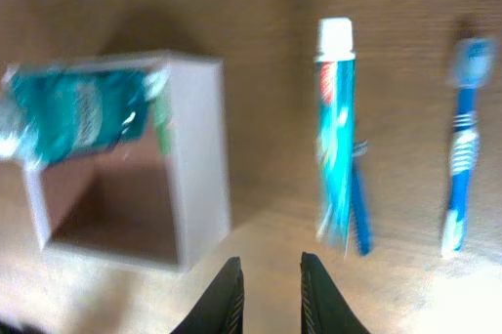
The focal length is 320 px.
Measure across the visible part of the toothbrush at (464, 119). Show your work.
Real size ≈ 19.1 cm
Endpoints: (443, 257), (477, 38)
Apparent size = √((477 − 443)² + (257 − 38)²) = 222 px
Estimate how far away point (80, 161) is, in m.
0.398
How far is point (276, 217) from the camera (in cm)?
34.5
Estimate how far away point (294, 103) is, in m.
0.312
